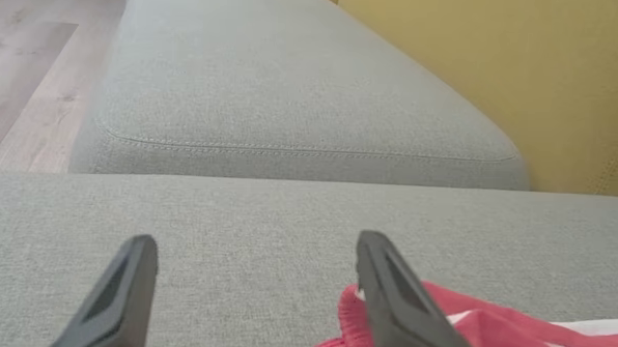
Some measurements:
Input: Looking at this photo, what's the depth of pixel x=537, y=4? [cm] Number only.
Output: 74.7
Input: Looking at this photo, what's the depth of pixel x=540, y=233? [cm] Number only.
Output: 38.7
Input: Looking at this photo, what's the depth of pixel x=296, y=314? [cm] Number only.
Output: 25.9
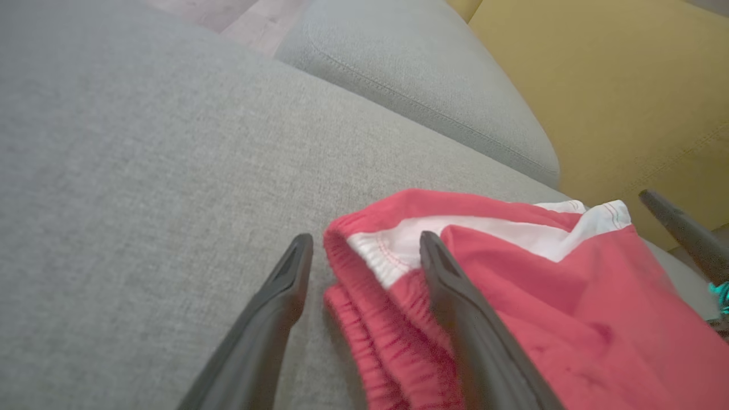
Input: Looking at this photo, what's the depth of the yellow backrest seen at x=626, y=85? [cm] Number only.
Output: 51.5
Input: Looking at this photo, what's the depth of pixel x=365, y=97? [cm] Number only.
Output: 39.1
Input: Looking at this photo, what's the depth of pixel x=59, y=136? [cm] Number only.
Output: 10.6
